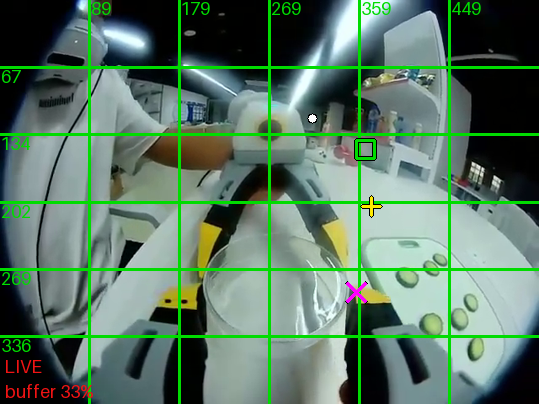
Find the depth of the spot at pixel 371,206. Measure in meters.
The camera is 0.352 meters from the spot at pixel 371,206.
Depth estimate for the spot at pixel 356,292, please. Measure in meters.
The depth is 0.092 meters.
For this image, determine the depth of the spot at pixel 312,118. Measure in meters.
The spot at pixel 312,118 sits about 5.789 meters away.
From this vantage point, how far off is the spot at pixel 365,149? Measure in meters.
About 0.962 meters.
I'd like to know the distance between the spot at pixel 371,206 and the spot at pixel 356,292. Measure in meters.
It comes to 0.305 meters.
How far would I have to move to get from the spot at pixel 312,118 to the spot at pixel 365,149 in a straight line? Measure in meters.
My estimate is 5.576 meters.
